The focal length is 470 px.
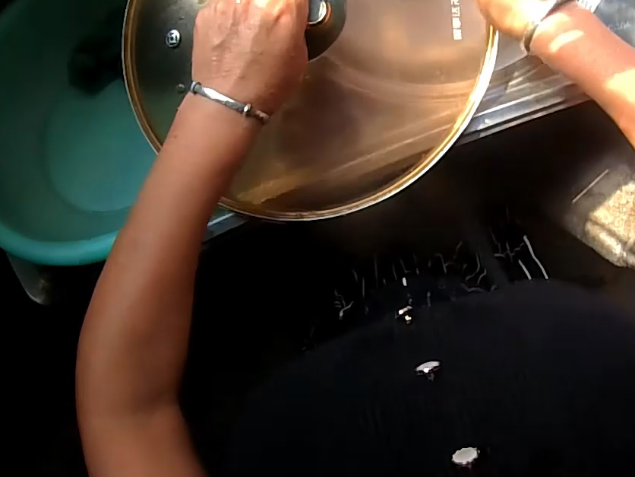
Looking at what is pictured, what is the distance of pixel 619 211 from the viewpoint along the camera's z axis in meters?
0.529

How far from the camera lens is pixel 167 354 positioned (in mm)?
277

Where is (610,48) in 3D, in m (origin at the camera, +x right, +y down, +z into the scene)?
(0.191, -0.132, 0.252)

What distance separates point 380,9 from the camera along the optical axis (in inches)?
19.04

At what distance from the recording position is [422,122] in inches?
14.58

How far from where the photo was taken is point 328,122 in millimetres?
385

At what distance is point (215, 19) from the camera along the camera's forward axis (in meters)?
0.265

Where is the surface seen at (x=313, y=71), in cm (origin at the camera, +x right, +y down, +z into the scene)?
(-1.0, -14.1, 38.7)

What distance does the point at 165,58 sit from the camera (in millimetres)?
382

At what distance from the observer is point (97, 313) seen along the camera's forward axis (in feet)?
0.876

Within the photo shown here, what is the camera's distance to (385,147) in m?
0.375
